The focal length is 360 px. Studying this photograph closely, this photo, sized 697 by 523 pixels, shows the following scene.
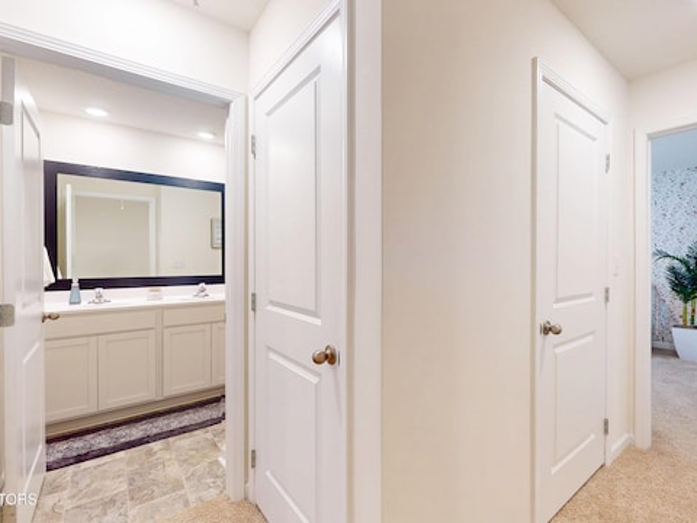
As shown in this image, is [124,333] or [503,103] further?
[124,333]

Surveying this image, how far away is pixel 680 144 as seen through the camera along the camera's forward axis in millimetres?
3598

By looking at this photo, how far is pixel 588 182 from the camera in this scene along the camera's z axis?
1829mm

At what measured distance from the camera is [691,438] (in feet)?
7.39

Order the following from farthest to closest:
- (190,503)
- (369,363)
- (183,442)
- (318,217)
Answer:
(183,442)
(190,503)
(318,217)
(369,363)

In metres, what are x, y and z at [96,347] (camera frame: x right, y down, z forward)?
(-1.80, 0.63, 2.89)

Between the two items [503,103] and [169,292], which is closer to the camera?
[503,103]

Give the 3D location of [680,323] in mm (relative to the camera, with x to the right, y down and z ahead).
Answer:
(4506, 838, 4402)

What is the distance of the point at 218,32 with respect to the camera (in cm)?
191

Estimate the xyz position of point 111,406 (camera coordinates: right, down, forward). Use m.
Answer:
(-1.74, 1.08, 2.94)

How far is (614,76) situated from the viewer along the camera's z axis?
209 centimetres

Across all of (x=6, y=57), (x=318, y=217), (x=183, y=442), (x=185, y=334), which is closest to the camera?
(x=318, y=217)

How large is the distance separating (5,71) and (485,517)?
2472mm

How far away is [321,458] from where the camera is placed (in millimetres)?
1283

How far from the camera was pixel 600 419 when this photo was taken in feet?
6.35

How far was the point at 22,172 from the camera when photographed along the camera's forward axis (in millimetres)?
1752

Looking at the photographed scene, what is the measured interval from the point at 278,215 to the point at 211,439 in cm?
186

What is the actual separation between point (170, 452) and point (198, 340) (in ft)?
3.22

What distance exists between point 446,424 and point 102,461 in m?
2.32

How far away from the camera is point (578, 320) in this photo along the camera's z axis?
5.78 feet

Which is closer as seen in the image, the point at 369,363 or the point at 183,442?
the point at 369,363

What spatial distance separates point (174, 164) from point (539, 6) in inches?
129

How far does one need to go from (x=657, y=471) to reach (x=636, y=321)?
2.85 ft
